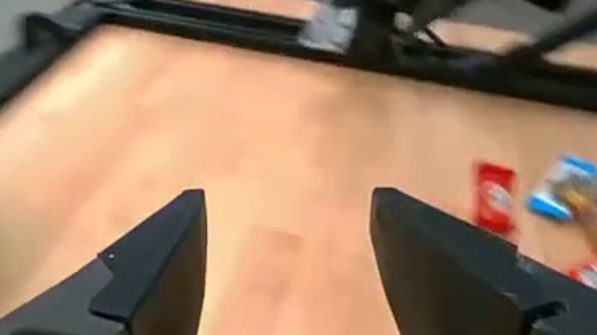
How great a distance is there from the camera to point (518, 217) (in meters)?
0.49

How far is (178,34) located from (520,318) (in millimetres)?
678

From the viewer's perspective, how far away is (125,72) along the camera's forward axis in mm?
609

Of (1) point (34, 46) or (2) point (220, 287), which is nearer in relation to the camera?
(2) point (220, 287)

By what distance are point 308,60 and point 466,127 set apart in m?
0.21

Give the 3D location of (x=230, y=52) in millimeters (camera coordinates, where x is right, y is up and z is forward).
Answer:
(-89, 148, 664)

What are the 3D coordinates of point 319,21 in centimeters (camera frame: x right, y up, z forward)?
(2.7, 19.5, 69.9)

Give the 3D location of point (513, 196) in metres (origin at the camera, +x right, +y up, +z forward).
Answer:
(0.197, -0.026, 0.516)

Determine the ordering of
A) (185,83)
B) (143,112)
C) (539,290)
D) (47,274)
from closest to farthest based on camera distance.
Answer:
(539,290), (47,274), (143,112), (185,83)

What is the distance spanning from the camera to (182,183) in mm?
481

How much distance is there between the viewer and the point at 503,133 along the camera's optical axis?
58.8 centimetres

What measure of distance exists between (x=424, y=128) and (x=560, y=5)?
242 millimetres

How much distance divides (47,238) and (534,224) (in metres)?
0.42

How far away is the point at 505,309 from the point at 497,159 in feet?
1.71

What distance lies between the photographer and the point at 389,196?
0.10 m

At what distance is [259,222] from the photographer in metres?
0.46

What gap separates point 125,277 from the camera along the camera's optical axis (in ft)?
0.22

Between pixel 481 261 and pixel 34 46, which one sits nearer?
pixel 481 261

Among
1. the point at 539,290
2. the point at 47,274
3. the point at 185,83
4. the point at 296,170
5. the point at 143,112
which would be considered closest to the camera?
the point at 539,290

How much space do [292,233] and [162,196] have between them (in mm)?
121

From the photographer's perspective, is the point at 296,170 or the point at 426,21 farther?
the point at 296,170

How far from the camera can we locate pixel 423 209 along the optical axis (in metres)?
0.10

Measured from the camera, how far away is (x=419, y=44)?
67.8 centimetres
